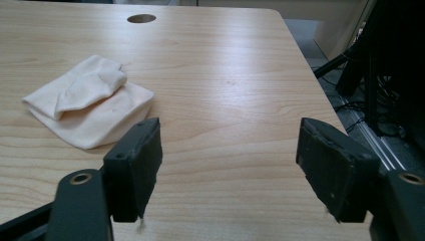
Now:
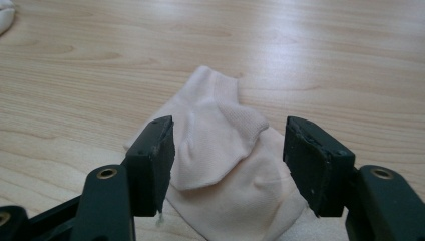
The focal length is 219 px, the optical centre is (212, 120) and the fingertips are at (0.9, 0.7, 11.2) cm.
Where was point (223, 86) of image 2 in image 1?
[107, 66]
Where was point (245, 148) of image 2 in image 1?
[109, 90]
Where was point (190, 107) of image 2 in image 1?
[78, 77]
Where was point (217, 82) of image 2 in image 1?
[103, 64]
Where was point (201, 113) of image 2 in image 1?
[85, 79]
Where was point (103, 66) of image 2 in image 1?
[20, 66]
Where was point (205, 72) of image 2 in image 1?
[96, 58]
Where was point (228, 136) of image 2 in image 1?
[102, 89]
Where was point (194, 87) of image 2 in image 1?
[84, 66]
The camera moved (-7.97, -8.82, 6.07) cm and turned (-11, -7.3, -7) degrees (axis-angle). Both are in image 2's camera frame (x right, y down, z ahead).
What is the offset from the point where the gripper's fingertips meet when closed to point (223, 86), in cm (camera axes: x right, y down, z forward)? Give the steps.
In image 1: (107, 66)
Lens distortion: small
Corrected for the turn = (107, 66) rotated by (11, 7.3, 7) degrees = (143, 11)
Parallax in x = 143 − 223 = -80 px
Pixels from centre = 143 − 212 = -69 px
Depth = (focal length × move right − pixels from centre × move ahead) ÷ parallax = (219 × (-7.97) − (-69) × 6.07) ÷ (-80) = (-1745.43 − (-418.83)) ÷ (-80) = -1326.6 ÷ (-80) = 16.6 cm
Right of the camera = (x − centre x) × depth ÷ focal length = (223 − 212) × 16.6 ÷ 219 = 0.8 cm
Down from the camera = (y − centre y) × depth ÷ focal length = (86 − 120) × 16.6 ÷ 219 = -2.6 cm
From the fingertips = (right, down, depth) − fingertips = (0.8, -2.6, 16.6) − (0.9, 0.7, 11.2) = (-0.1, -3.3, 5.4) cm
Between the fingers? no
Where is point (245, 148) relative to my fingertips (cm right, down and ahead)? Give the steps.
In image 1: (109, 90)
Lens distortion: small
Corrected for the turn = (109, 90) rotated by (11, 7.3, 7) degrees = (144, 37)
Parallax in y = 37 − 148 = -111 px
Pixels from centre = 37 − 120 = -83 px
Depth = (focal length × move down − pixels from centre × move ahead) ÷ parallax = (219 × (-8.82) − (-83) × 6.07) ÷ (-111) = (-1931.58 − (-503.81)) ÷ (-111) = -1427.77 ÷ (-111) = 12.9 cm
Right of the camera = (x − centre x) × depth ÷ focal length = (245 − 212) × 12.9 ÷ 219 = 1.9 cm
Down from the camera = (y − centre y) × depth ÷ focal length = (148 − 120) × 12.9 ÷ 219 = 1.6 cm
From the fingertips = (right, down, depth) − fingertips = (1.9, 1.6, 12.9) − (0.9, 0.7, 11.2) = (1.0, 0.9, 1.7) cm
Between the fingers? maybe
